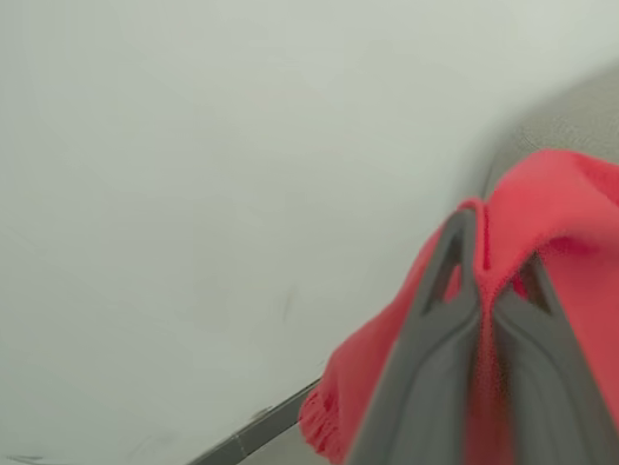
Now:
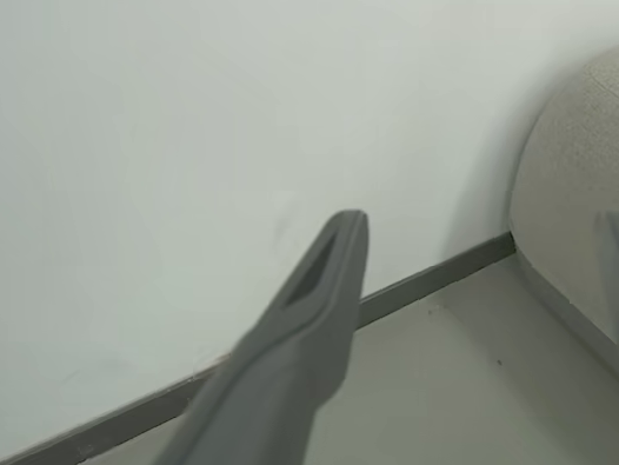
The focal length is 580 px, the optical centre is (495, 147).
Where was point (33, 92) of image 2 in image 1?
[83, 237]
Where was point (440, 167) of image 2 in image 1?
[415, 227]
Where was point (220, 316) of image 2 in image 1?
[249, 380]
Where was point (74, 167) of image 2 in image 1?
[120, 285]
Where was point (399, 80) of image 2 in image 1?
[365, 167]
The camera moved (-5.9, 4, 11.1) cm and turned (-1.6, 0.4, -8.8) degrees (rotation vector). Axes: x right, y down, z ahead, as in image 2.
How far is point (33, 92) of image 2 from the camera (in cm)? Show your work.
Same point in image 1: (83, 237)
Lens distortion: too large to triangulate
Estimated depth ~ 33.4 cm
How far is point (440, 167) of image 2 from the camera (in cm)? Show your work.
Same point in image 1: (415, 227)
Lens distortion: small
With the camera's turn undone = (415, 227) rotated by (1.6, -0.4, 8.8) degrees = (401, 197)
Disparity in x = 401 - 440 = -39 px
Pixels from centre = 401 - 495 = -94 px
Depth = (focal length * move right - pixels from centre * move ahead) / disparity = (580 * (-5.9) - (-94) * 11.1) / (-39) = (-3422 - (-1043.4)) / (-39) = -2378.6 / (-39) = 61.0 cm
